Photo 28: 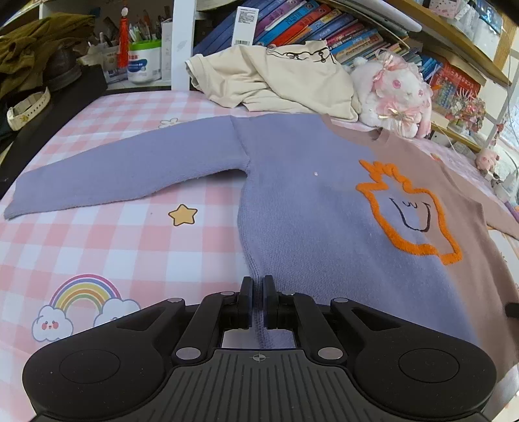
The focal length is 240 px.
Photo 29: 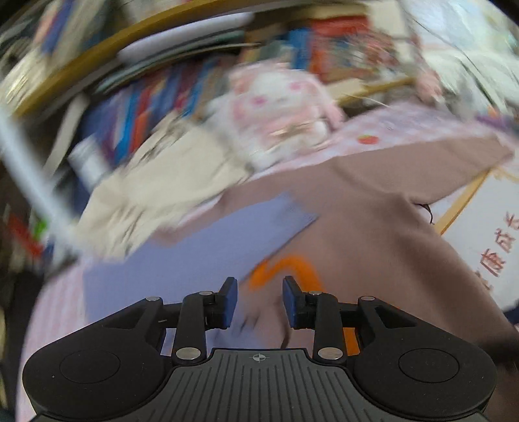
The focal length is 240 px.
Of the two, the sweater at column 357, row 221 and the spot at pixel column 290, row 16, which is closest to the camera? sweater at column 357, row 221
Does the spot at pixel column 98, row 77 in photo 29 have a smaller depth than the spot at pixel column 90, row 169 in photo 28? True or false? false
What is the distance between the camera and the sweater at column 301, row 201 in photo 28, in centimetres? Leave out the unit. 22.6
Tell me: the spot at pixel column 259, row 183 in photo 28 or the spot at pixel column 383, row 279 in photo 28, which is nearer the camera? spot at pixel column 383, row 279 in photo 28
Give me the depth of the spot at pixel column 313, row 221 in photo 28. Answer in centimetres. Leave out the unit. 21.1
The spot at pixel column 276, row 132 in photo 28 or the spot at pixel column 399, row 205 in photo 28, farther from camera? spot at pixel column 276, row 132 in photo 28
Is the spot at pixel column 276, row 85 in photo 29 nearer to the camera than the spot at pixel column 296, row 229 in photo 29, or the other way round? spot at pixel column 296, row 229 in photo 29
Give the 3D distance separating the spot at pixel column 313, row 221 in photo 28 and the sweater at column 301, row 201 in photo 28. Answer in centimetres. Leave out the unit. 2.5
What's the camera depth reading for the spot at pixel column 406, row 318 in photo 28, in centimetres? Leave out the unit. 15.5
